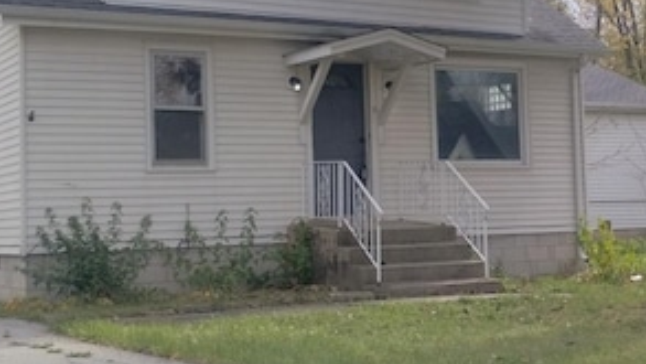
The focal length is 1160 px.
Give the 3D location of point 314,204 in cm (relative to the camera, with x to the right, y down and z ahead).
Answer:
(-11, 29, 1542)

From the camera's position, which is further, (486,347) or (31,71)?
(31,71)

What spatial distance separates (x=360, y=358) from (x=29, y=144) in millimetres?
6640

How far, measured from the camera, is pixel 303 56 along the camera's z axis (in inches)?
588

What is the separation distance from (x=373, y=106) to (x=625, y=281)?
13.3 feet

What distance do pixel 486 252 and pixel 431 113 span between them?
230cm

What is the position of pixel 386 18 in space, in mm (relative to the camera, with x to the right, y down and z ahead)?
(894, -2284, 16161)

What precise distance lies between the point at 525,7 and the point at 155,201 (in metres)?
6.39

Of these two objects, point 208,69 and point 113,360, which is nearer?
point 113,360

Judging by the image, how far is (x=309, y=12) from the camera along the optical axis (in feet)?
51.2

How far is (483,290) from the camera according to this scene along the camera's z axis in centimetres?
1413

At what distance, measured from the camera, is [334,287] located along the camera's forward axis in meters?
14.3

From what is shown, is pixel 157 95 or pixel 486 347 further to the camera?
pixel 157 95

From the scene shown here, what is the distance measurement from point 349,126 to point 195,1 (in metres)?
2.72

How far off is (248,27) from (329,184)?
2.36 m

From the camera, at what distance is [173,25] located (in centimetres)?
1439

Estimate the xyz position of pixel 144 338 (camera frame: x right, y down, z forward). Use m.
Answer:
(-1.55, 1.36, 10.25)

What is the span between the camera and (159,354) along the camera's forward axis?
960 cm

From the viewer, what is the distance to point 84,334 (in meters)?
10.9

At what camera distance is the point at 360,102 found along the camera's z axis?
15934 mm

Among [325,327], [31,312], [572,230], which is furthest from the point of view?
[572,230]

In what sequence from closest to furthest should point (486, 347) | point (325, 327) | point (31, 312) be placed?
point (486, 347) < point (325, 327) < point (31, 312)

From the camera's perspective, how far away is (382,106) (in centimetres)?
1573
